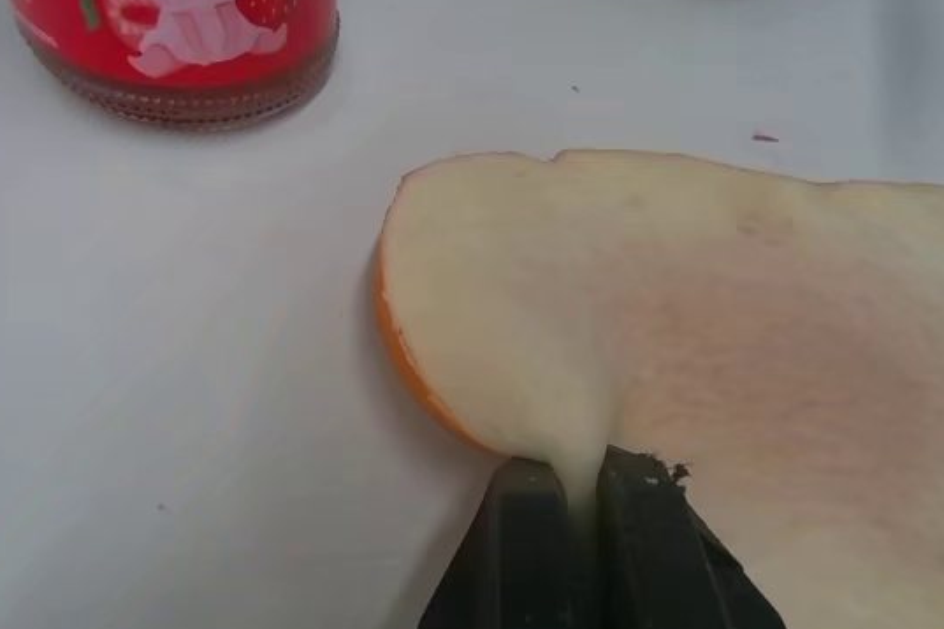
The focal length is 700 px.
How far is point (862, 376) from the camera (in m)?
0.116
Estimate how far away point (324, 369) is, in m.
0.107
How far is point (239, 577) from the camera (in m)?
0.093
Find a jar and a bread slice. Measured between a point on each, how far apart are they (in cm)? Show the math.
Jar: at (192, 55), depth ≈ 11.8 cm
Bread slice: at (837, 348), depth ≈ 11.8 cm
Gap across the image ≈ 12.1 cm
Depth gap = 11.8 - 11.8 = 0.0 cm
Distance = √(gap across the image² + depth gap²) = √(12.1² + 0.0²) = 12.1 cm
